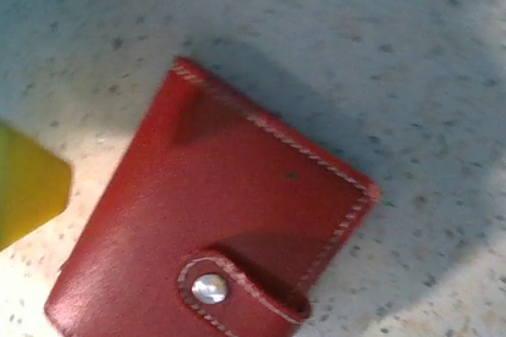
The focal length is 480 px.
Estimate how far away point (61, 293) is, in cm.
17.0
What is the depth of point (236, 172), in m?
0.14
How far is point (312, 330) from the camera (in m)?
0.16
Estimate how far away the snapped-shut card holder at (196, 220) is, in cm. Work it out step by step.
Real size: about 7.7 cm
Edge pixels: (106, 187), (306, 319)
Size in the image = sqrt((306 - 106)^2 + (319 - 187)^2) = 240 px
Depth = focal length * real size / size in the image = 480 * 7.7 / 240 = 15.4 cm
